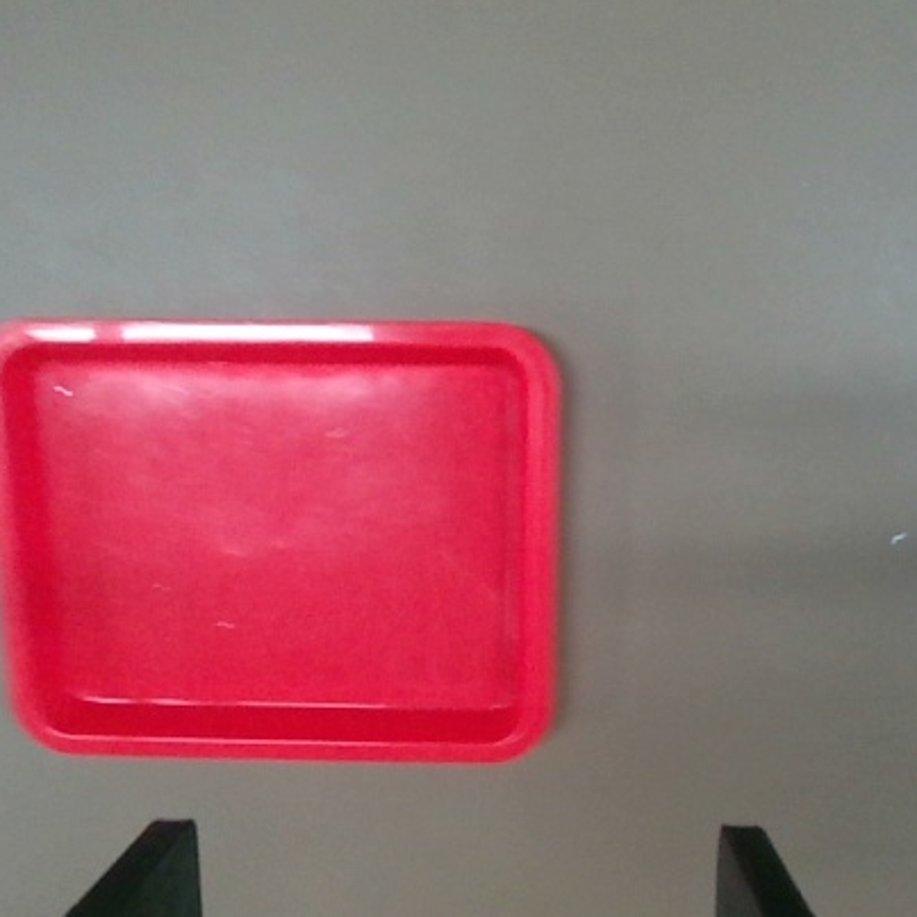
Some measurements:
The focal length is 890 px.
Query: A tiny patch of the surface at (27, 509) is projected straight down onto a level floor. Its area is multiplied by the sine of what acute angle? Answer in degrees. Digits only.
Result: 27
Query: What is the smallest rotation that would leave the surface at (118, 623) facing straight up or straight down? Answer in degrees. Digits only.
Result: 0
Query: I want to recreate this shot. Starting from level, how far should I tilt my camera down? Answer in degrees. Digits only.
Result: 82
